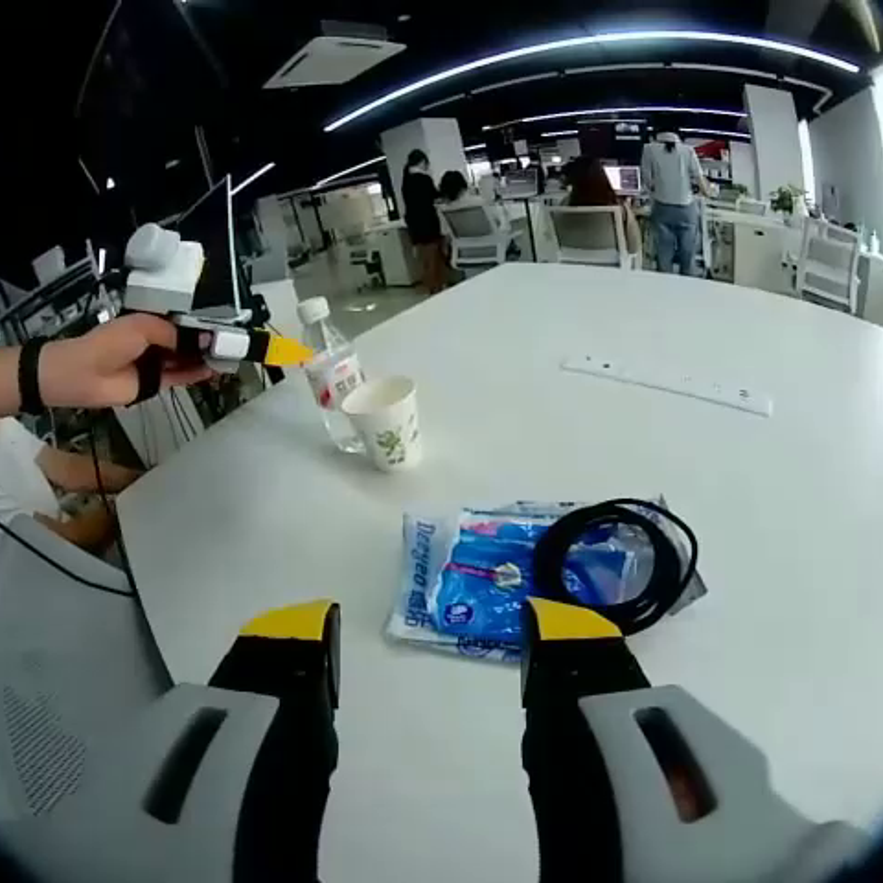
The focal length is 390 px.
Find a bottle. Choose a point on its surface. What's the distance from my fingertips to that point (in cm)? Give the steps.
Where the fingertips would meet: at (451, 588), depth ≈ 12.8 cm
Bottle: at (333, 372), depth ≈ 38.9 cm
Forward = object depth - fingertip depth = 38.9 - 12.8 = 26.1 cm
Right of the fingertips ≈ -9.9 cm
Down from the fingertips ≈ -11.4 cm
Total distance = √(forward² + right² + down²) = √(26.1² + (-9.9)² + (-11.4)²) = 30.2 cm
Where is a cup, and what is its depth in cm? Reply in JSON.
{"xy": [390, 412], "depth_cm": 35.0}
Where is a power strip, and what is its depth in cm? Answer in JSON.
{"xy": [738, 396], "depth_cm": 35.4}
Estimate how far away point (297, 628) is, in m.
0.085
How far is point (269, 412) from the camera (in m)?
0.582
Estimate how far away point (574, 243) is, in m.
1.869
